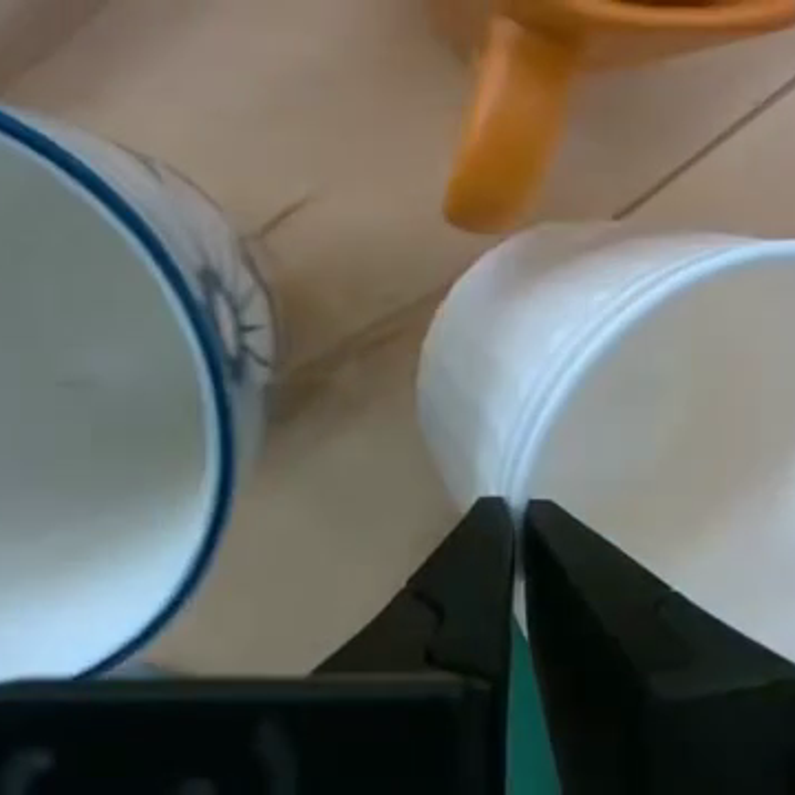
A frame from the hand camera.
(1) Operator question: is the white cup @ (701, 385) on the right of the gripper?
Solution: yep
(2) How far is it from the fingertips to the orange ceramic mug in centimeters? Round it. Digits only.
Solution: 7
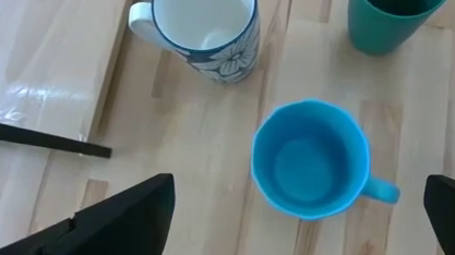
(3) Operator question: is the white mug @ (199, 19) on the right of the gripper?
Solution: nope
(4) How far is it from the fingertips to the blue mug @ (311, 152) in centimeters? Round it. Digits only.
Solution: 24
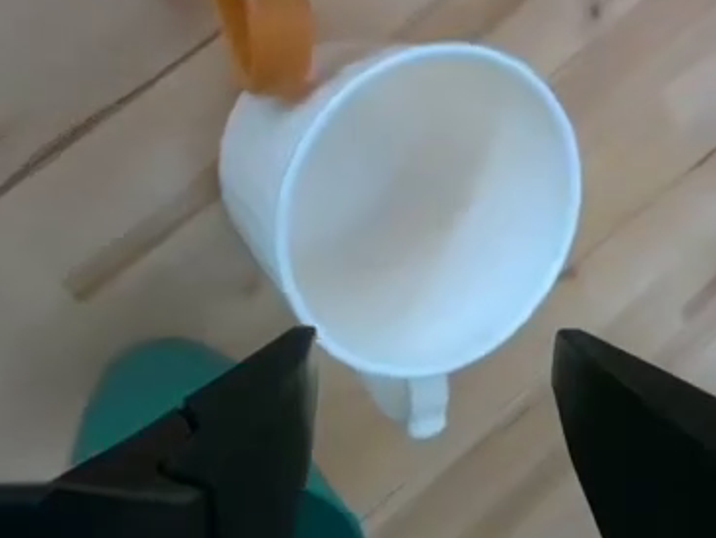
(5) Operator question: is the teal cup on the right of the gripper?
Solution: nope
